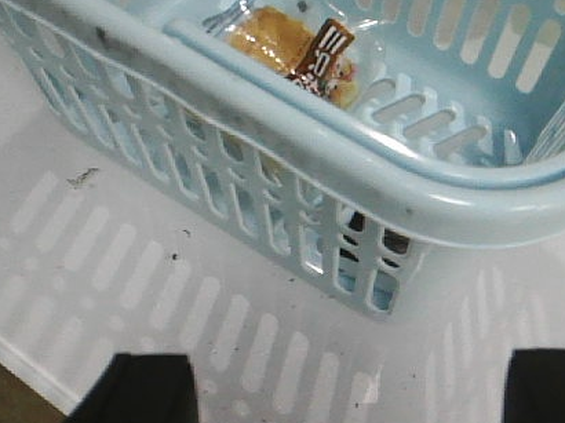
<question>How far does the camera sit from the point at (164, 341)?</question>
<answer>14.0 inches.</answer>
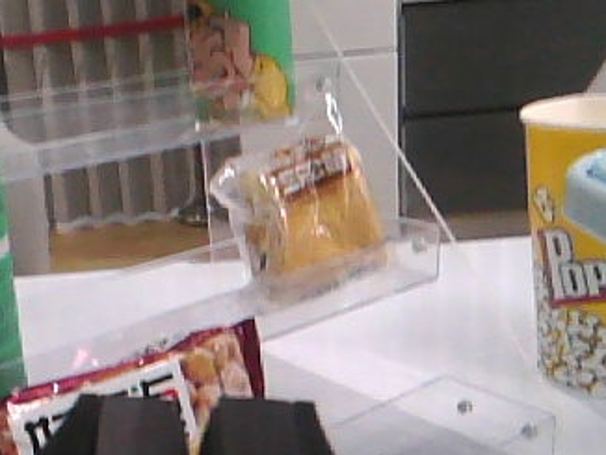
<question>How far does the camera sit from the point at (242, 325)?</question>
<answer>16.6 inches.</answer>
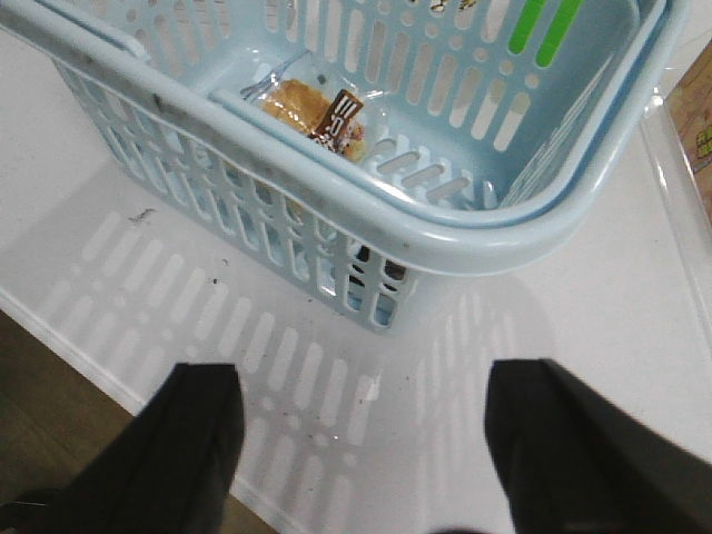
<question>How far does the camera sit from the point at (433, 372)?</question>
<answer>13.9 inches.</answer>
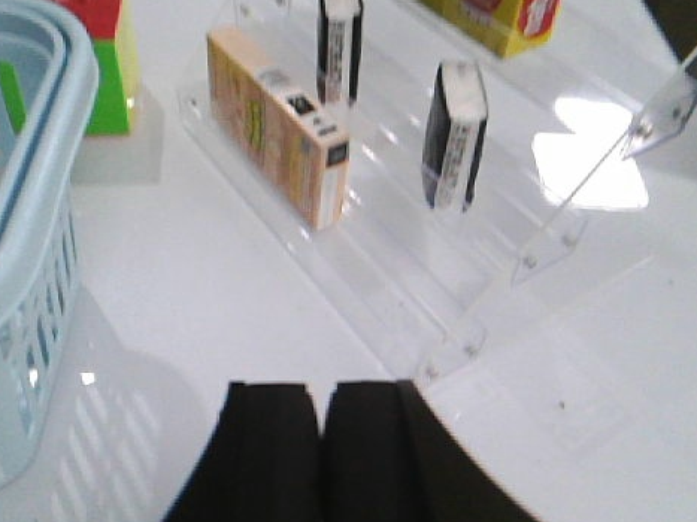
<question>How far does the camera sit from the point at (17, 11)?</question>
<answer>14.2 inches.</answer>
